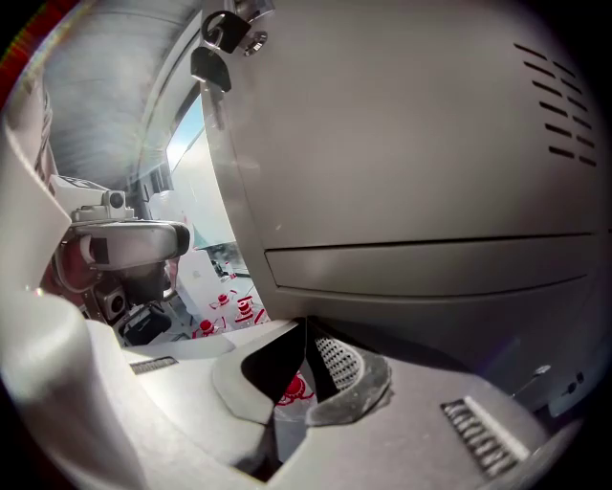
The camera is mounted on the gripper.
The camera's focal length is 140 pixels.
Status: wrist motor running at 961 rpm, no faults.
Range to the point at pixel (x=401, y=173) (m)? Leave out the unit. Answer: 0.05
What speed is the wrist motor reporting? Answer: The wrist motor is reporting 961 rpm.
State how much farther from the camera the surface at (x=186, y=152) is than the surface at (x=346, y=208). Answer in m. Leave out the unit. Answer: 1.18
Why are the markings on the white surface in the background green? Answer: They're red, not green.
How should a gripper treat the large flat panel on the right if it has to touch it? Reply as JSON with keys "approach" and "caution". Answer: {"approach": "touch it gently and slowly with the fingertips", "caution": "avoid scraping the surface or catching a finger in the slots"}
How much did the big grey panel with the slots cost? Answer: The photo can't show its price.
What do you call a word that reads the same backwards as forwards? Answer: A palindrome.
